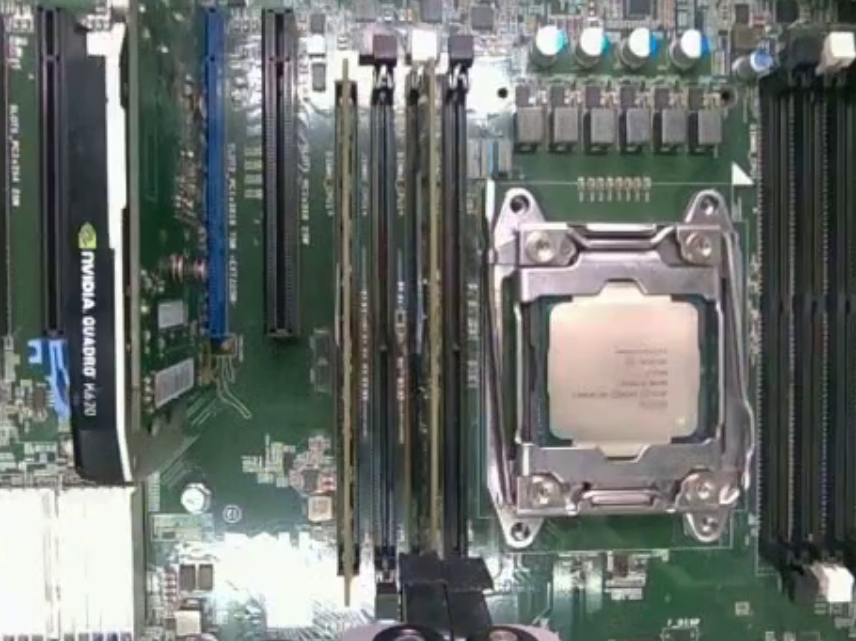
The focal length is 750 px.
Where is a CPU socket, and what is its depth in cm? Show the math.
Pixel: (616, 354)
Opposite edges: (615, 224), (621, 513)
Size in the image = √((621 - 615)² + (513 - 224)²) = 289 px
True size ≈ 8.3 cm
Distance from the camera = focal length × true size / size in the image = 750 × 8.3 / 289 = 21.5 cm
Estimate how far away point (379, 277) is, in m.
0.211
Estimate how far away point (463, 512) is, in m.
0.214
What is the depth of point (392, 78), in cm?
20.3
